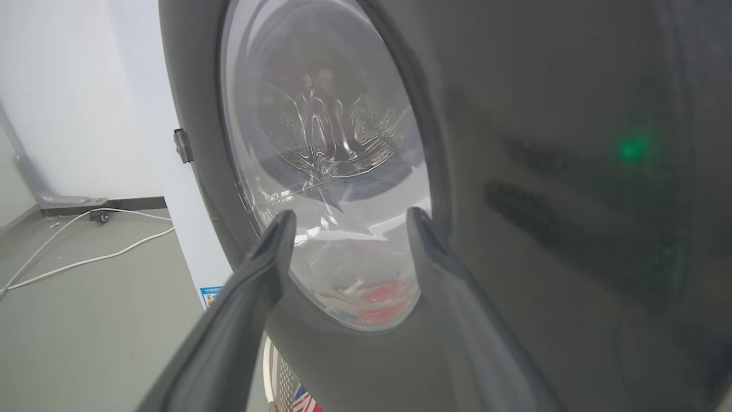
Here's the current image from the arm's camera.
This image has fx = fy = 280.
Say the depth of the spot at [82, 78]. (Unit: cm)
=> 79 cm from the camera.
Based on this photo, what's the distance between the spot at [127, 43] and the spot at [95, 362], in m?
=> The distance is about 0.64 m.
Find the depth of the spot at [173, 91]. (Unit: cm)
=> Roughly 33 cm.
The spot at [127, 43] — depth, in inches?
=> That's 13 in.
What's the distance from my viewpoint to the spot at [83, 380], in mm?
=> Approximately 523 mm.
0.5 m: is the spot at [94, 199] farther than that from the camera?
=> Yep
